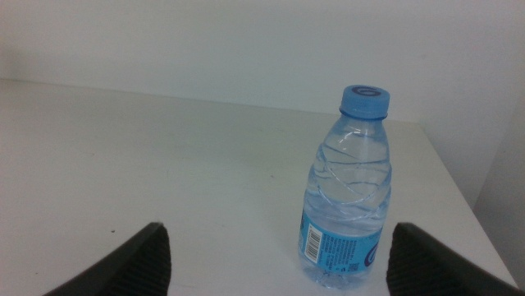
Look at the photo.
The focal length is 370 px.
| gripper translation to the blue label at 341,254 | 5 centimetres to the right, 10 centimetres down, 13 centimetres forward |
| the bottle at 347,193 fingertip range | 15 centimetres |
